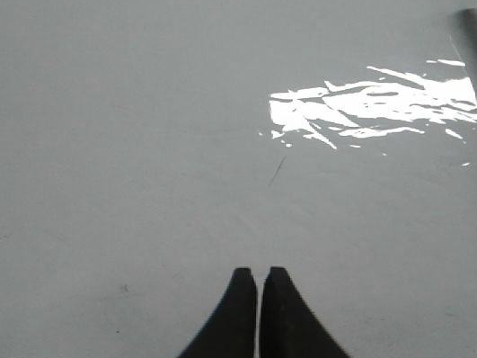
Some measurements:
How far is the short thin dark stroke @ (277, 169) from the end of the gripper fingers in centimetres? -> 10.4 centimetres
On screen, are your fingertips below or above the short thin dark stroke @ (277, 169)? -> below
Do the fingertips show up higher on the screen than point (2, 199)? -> no
